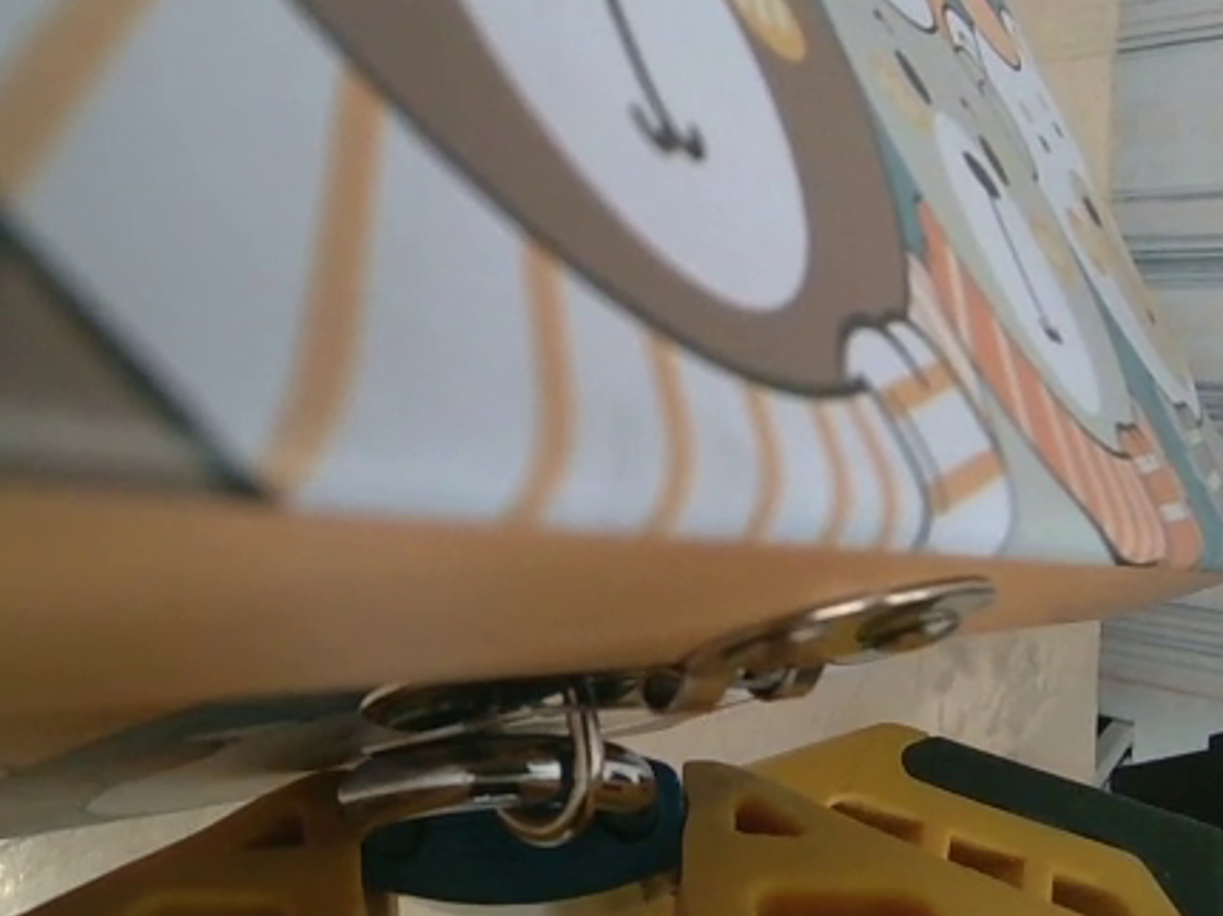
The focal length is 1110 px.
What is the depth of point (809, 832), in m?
0.078
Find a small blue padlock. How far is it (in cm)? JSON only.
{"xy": [487, 863], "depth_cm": 7.9}
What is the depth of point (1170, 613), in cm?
58.0
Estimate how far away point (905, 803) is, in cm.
11.8
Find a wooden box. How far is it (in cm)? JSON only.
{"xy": [465, 174], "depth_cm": 4.2}
